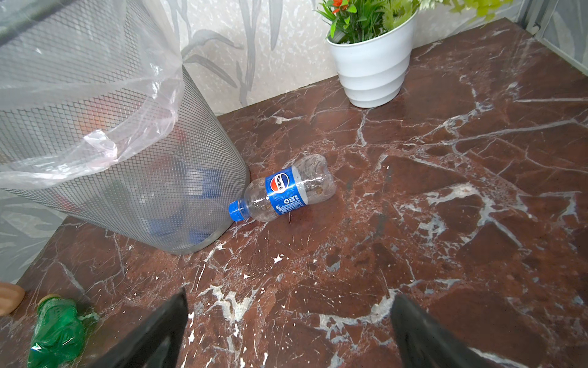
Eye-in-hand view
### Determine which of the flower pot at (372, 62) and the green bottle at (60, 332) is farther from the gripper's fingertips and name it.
The green bottle

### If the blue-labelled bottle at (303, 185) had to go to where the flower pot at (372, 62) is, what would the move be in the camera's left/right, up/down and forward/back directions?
Right 0.102m, up 0.167m, forward 0.029m

